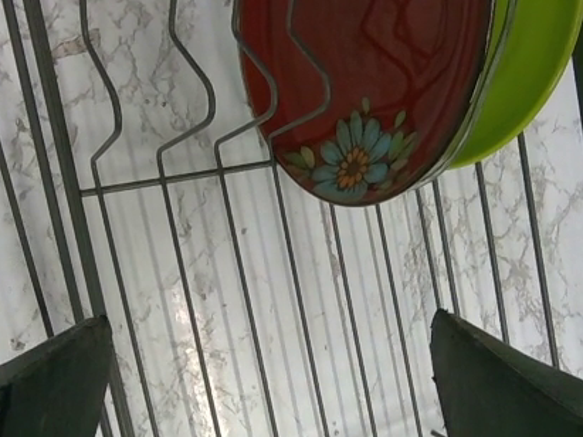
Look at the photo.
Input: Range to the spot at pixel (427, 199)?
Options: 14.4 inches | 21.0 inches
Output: 14.4 inches
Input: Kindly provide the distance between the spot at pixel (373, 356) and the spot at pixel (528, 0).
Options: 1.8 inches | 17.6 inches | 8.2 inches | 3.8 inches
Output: 8.2 inches
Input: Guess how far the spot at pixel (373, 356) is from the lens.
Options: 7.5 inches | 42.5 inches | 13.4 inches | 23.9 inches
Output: 13.4 inches
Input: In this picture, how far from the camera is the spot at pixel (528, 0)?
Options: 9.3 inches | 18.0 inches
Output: 9.3 inches
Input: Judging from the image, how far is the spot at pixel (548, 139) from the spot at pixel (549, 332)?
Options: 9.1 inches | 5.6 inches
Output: 5.6 inches
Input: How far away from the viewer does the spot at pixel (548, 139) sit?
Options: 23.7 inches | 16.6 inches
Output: 16.6 inches
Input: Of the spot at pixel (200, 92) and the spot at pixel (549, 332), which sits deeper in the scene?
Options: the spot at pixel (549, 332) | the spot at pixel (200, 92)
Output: the spot at pixel (549, 332)
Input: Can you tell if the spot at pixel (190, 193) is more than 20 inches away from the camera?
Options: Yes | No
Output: No
